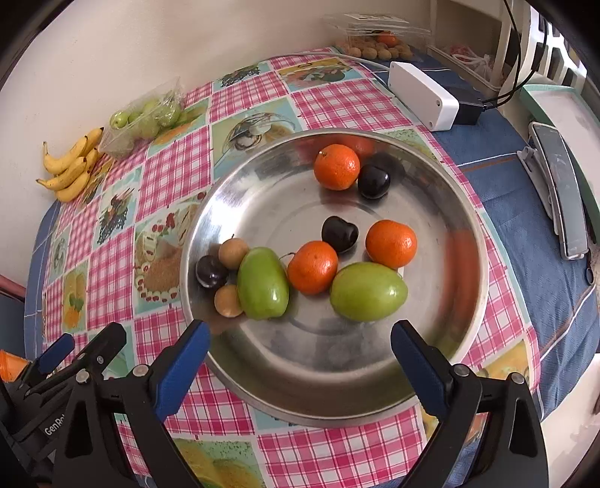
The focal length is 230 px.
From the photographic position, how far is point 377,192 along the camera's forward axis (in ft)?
0.582

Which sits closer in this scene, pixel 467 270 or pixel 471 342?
pixel 471 342

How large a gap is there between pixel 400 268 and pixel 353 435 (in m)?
0.133

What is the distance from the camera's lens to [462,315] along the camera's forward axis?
0.124m

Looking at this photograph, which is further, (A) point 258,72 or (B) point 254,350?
(A) point 258,72

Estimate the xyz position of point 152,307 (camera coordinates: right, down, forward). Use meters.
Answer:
(-0.150, 0.051, 0.198)

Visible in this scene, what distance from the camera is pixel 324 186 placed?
188mm

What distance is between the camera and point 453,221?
0.489 feet

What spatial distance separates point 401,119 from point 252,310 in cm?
26.2

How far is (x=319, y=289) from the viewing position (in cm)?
15.1

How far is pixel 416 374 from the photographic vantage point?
0.077 metres

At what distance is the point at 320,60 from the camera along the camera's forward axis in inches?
11.93

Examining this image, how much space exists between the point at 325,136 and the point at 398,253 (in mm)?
123

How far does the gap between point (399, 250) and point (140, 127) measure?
0.415 metres

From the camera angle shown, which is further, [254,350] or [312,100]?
[312,100]

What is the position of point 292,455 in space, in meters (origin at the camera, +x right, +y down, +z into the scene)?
(-0.005, 0.152, 0.128)

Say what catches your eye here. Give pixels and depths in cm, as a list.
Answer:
- steel bowl (443,338): 13.0 cm

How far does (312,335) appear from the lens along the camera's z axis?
0.537ft
